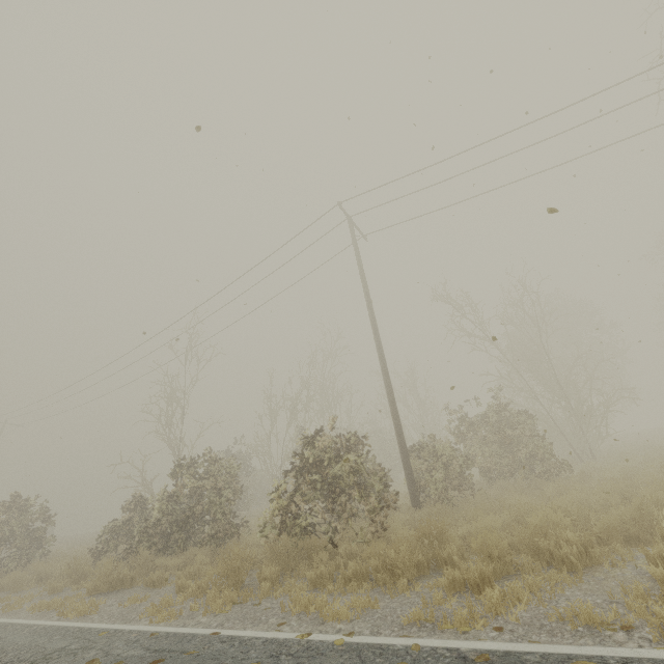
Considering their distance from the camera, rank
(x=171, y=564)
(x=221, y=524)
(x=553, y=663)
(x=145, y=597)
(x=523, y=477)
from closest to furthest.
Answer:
1. (x=553, y=663)
2. (x=145, y=597)
3. (x=171, y=564)
4. (x=221, y=524)
5. (x=523, y=477)

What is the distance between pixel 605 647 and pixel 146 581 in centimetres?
944

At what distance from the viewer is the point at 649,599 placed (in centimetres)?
337

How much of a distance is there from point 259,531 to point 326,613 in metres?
3.87

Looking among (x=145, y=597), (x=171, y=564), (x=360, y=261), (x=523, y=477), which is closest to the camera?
(x=145, y=597)

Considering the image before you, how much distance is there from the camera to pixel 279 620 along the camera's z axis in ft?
15.0

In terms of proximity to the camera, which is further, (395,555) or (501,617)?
(395,555)

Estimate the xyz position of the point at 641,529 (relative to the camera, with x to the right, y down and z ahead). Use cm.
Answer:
(494, 315, 529)

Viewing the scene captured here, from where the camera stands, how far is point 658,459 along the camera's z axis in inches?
440

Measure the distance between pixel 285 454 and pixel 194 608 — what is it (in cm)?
1452

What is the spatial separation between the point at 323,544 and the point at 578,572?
4369 mm

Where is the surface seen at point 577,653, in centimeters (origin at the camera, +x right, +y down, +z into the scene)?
(189, 247, 256)

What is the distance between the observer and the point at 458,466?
10516mm

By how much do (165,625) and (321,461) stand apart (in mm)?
4066

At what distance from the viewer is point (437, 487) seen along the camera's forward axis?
32.8ft

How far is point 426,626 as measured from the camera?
12.2 feet

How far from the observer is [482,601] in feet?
13.2

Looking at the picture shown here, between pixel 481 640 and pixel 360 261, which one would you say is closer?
pixel 481 640

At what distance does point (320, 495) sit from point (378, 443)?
21635 mm

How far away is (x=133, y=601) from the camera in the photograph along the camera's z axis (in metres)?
6.87

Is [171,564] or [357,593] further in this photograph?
[171,564]

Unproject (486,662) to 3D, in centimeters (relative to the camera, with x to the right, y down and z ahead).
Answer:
(122, 261, 262)

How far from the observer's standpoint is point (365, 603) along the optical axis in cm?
454
